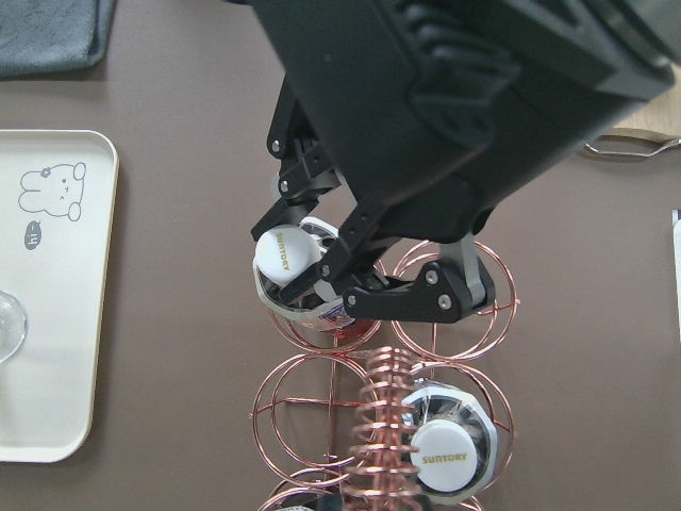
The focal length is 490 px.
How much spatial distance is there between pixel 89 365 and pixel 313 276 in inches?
12.32

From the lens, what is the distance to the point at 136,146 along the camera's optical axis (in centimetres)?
49.1

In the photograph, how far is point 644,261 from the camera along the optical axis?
1.523ft

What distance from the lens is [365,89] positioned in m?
0.09

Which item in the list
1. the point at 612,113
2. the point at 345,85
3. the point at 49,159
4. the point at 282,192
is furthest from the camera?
the point at 49,159

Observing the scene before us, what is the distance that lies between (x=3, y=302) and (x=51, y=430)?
0.416 ft

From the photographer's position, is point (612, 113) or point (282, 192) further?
point (282, 192)

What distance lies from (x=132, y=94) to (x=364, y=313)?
1.344 ft

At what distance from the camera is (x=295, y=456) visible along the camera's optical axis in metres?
0.43

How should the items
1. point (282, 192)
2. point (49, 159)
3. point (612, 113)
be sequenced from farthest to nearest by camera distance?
point (49, 159) > point (282, 192) > point (612, 113)

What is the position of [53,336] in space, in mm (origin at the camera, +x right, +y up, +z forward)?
(-264, -72, 454)

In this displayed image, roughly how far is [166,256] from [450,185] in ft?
1.20

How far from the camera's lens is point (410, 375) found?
0.34 m

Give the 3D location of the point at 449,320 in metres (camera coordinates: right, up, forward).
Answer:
(0.041, -0.024, 0.187)

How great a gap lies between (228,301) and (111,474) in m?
0.18

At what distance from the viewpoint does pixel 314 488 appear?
0.36 metres

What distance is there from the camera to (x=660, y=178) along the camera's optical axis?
48.0 cm

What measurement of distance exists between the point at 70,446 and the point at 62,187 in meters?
0.24

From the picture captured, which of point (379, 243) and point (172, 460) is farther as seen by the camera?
point (172, 460)

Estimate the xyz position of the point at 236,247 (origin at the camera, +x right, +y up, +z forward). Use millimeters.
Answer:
(-99, 10, 470)

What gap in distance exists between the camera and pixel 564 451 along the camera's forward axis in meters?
0.43

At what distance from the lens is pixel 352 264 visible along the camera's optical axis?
0.21 m

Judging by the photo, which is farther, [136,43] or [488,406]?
[136,43]
